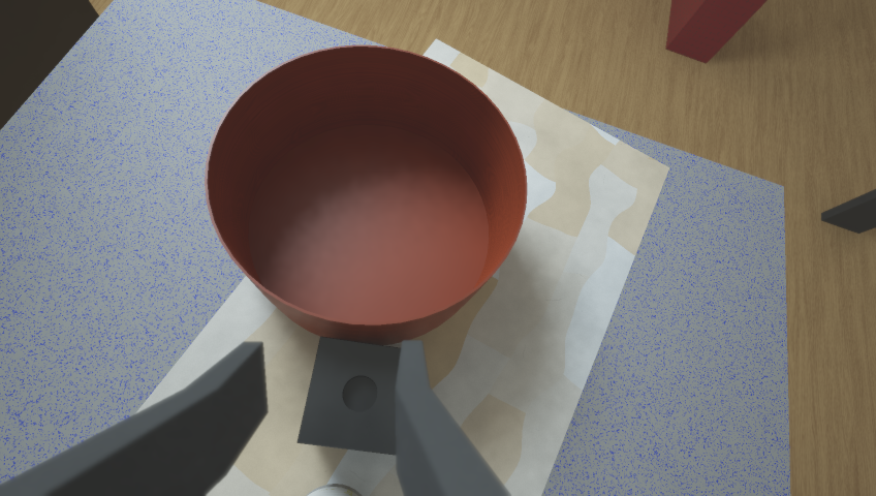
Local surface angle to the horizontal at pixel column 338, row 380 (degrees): 1
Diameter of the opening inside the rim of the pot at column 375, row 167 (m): 0.22
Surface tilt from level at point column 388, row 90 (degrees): 89
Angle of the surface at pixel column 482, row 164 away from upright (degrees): 1
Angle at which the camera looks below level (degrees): 67
